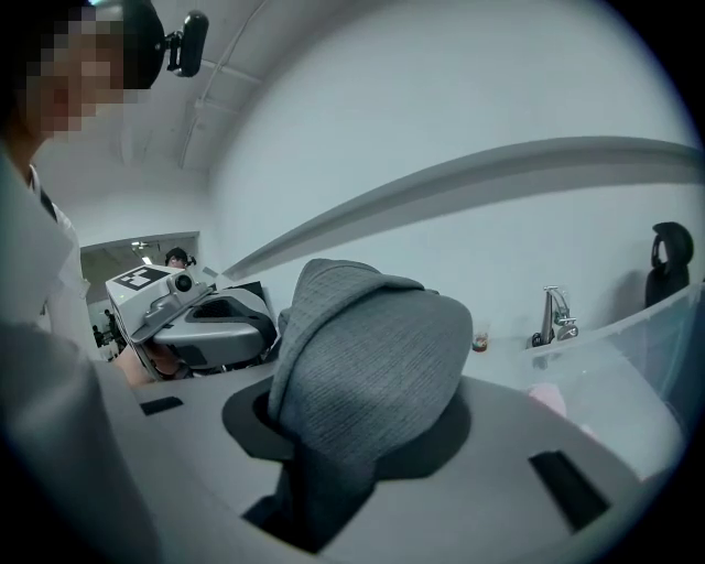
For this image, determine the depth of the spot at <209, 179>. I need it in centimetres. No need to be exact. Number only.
182
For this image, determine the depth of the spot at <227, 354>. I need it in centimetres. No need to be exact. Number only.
9
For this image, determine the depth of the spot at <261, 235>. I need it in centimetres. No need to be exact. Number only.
115
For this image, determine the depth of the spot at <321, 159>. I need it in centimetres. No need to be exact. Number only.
74
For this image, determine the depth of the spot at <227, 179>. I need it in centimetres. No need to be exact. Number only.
142
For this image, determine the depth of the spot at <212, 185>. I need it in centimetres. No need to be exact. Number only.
177
